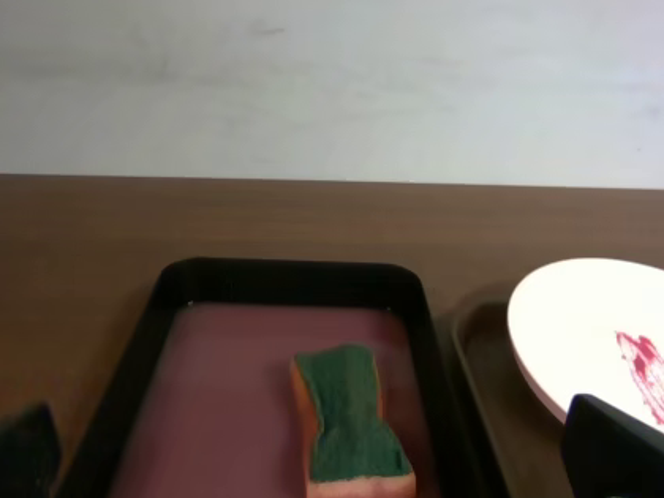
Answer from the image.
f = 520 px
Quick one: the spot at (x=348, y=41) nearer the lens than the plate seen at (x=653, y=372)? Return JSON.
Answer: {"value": false}
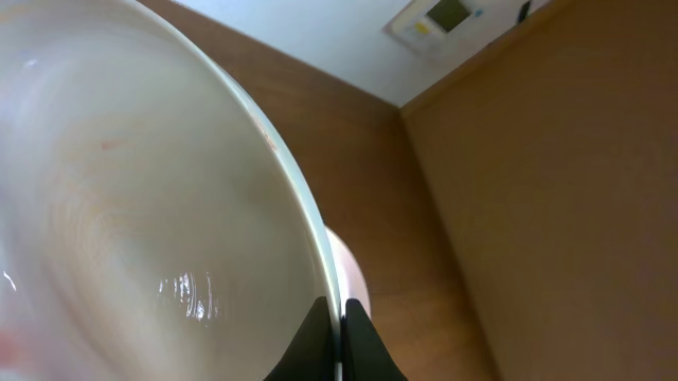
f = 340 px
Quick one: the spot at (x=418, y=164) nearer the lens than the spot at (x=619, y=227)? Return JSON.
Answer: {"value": false}
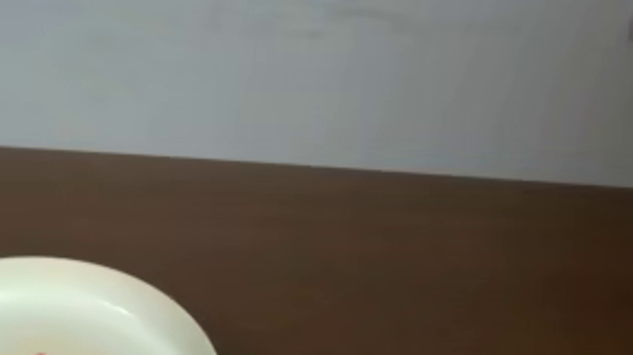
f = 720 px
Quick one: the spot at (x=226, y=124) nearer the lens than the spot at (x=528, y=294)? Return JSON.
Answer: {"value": false}
